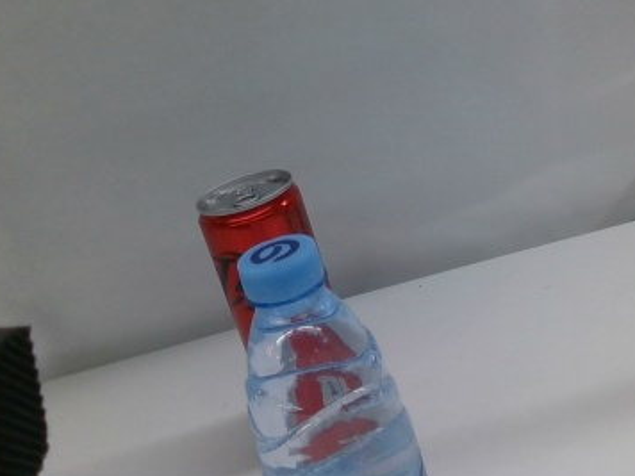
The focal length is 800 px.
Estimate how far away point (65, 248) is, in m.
0.612
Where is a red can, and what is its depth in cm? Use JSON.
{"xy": [250, 209], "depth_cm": 41.5}
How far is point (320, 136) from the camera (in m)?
0.605
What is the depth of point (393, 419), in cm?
31.0
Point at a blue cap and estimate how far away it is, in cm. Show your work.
Position in the image: (279, 264)
Opposite edges: (241, 283), (319, 257)
Apparent size = √((319 − 241)² + (283 − 257)²) = 82 px
Physical size ≈ 3.0 cm
Depth = focal length × physical size / apparent size = 800 × 3.0 / 82 = 29.3 cm
